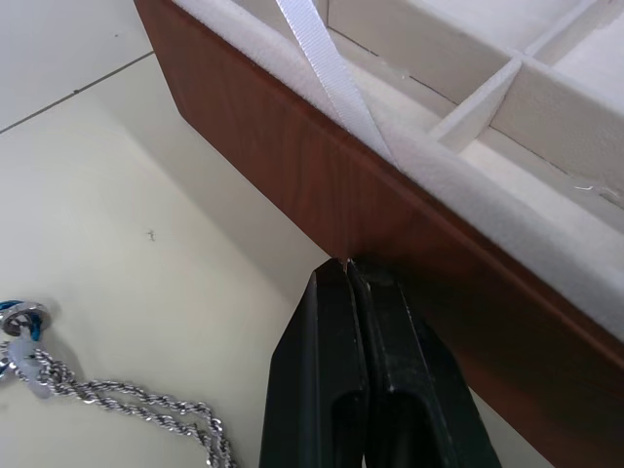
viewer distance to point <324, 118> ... 7.9 cm
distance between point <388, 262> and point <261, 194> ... 6.4 cm
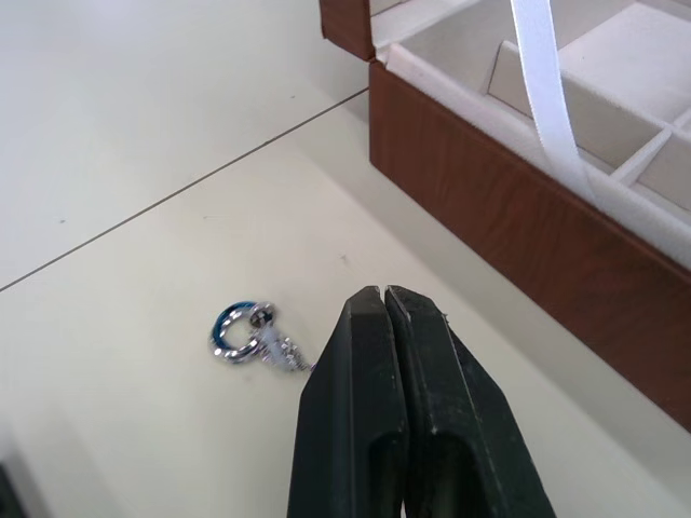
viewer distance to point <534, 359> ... 15.2 cm
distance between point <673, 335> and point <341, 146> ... 15.6 cm
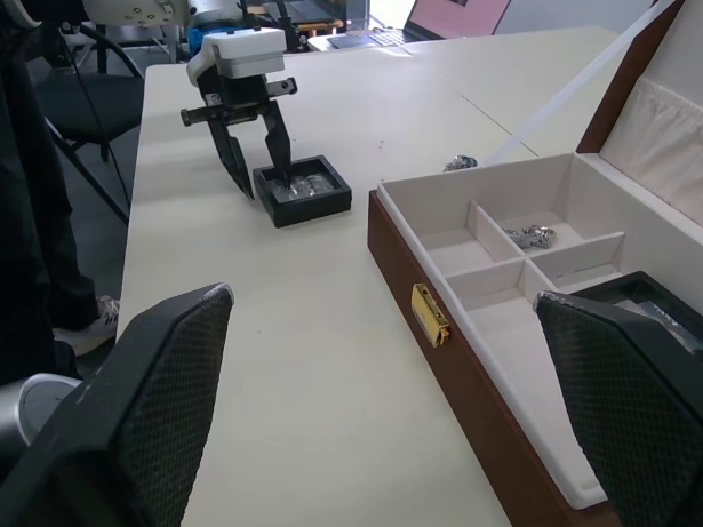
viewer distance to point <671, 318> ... 27.7 cm
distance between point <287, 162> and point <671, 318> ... 30.6 cm
